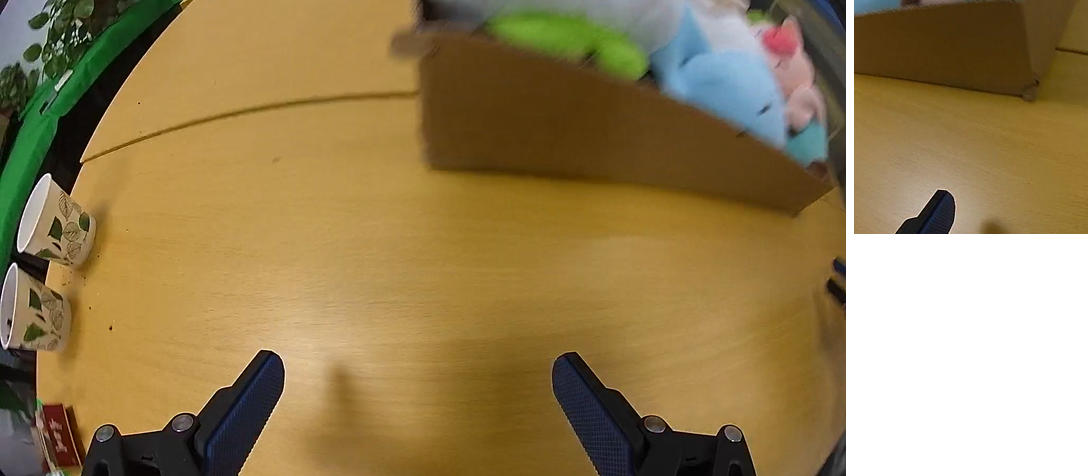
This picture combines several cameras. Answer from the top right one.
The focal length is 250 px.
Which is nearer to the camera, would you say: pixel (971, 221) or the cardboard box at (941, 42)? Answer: pixel (971, 221)
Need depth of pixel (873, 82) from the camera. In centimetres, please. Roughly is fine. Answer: ~25 centimetres
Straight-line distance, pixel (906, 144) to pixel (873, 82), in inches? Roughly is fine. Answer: ~4 inches
